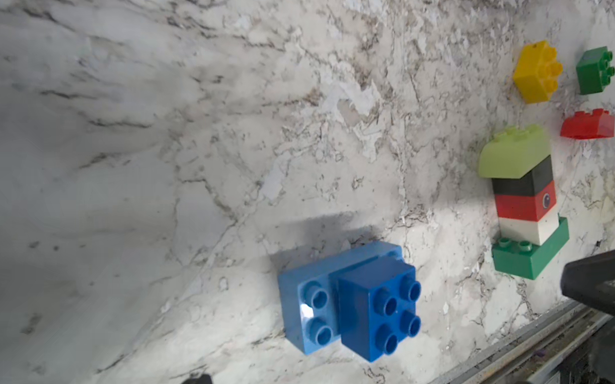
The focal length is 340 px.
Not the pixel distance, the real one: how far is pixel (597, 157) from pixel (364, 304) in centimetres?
39.7

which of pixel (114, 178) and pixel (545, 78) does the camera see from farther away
pixel (545, 78)

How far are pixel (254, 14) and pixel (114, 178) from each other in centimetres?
8.4

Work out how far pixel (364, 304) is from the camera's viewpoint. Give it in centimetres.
13.5

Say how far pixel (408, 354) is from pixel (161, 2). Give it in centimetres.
21.5

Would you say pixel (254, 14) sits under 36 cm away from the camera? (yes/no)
Yes.

